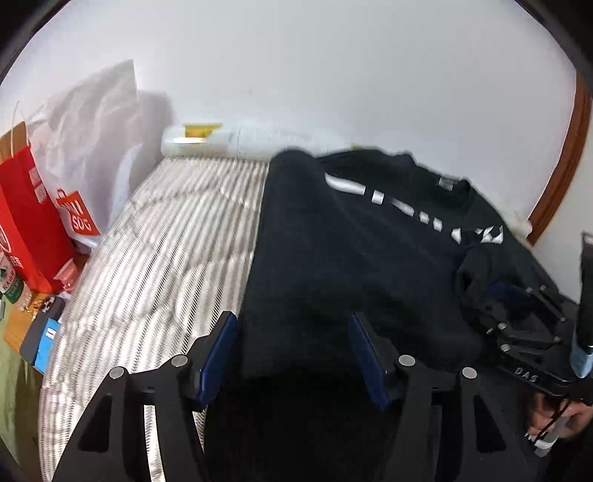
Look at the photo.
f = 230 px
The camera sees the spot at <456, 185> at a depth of 12.3 inches.
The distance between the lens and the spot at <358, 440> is 3.7 inches.
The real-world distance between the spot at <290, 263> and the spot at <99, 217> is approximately 12.7 inches.
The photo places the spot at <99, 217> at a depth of 10.2 inches.
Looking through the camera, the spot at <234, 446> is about 3.3 inches away.
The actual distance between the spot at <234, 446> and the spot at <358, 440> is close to 2.7 inches.
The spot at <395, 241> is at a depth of 8.3 inches.
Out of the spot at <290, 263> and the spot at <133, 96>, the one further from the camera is the spot at <133, 96>.
